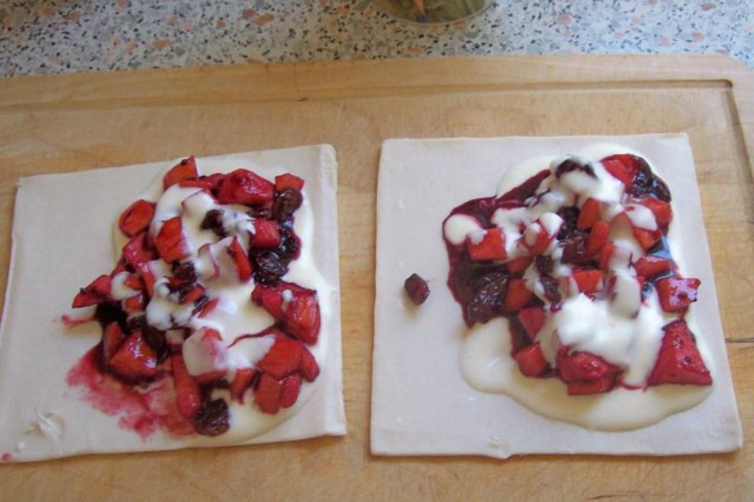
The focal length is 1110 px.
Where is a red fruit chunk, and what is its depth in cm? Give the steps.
Position in the image: (185, 388)
Opposite edges: (176, 354), (192, 418)
Apparent span = √((192 − 176)² + (418 − 354)²) = 66 px
Real span ≈ 2.2 cm
Distance from the camera = focal length × real span / apparent span = 1110 × 2.2 / 66 = 37.0 cm
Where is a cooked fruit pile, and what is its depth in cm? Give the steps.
Position in the image: (200, 290)
Opposite edges: (193, 159), (207, 433)
Apparent span = √((207 − 193)² + (433 − 159)²) = 274 px
Real span ≈ 9.5 cm
Distance from the camera = focal length × real span / apparent span = 1110 × 9.5 / 274 = 38.5 cm
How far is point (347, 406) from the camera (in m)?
0.383
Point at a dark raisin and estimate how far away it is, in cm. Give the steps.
Position in the image: (487, 301)
Opposite edges: (470, 321), (506, 276)
Apparent span = √((506 − 470)² + (321 − 276)²) = 58 px
Real span ≈ 2.0 cm
Distance from the camera = focal length × real span / apparent span = 1110 × 2.0 / 58 = 38.3 cm
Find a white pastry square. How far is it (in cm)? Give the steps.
Position in the image: (440, 330)
Opposite edges: (377, 242), (739, 426)
Apparent span = √((739 − 377)² + (426 − 242)²) = 406 px
Real span ≈ 14.1 cm
Distance from the camera = focal length × real span / apparent span = 1110 × 14.1 / 406 = 38.5 cm
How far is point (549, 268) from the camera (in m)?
0.382
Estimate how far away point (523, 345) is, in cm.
38.1
